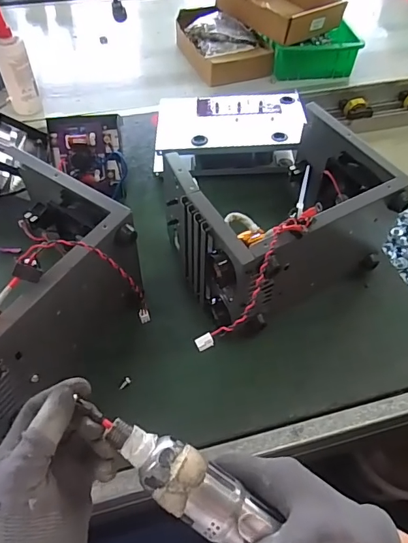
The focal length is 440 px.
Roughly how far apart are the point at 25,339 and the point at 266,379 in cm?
26.1

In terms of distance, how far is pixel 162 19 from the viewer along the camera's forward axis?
4.013ft

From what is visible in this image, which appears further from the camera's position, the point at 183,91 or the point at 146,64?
the point at 146,64

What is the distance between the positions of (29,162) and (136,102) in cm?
40.4

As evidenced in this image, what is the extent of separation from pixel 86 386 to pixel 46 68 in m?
1.258

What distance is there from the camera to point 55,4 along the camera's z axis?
1165 mm

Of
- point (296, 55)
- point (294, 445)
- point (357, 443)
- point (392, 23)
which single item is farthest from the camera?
point (392, 23)

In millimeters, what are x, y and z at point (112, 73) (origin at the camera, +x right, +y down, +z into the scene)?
(-279, -605, 1311)

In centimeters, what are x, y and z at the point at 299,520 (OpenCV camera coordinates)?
(6.2, 16.0, 28.6)

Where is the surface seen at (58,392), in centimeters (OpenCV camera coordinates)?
(-10.4, 8.6, 31.4)

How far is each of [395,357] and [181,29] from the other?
2.573 feet

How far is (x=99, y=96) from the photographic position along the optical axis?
83.2cm

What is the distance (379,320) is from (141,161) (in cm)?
44.1

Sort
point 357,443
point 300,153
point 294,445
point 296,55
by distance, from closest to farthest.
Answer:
point 294,445
point 300,153
point 296,55
point 357,443

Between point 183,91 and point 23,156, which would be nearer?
point 23,156

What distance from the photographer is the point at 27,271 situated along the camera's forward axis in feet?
1.236

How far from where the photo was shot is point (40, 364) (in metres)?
0.445

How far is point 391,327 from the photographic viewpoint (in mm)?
547

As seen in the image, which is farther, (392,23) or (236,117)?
(392,23)

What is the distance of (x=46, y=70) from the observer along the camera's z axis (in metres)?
1.304

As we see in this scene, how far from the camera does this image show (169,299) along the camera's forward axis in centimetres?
55.1

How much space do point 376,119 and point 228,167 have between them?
403 millimetres

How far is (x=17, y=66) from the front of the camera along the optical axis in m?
0.725
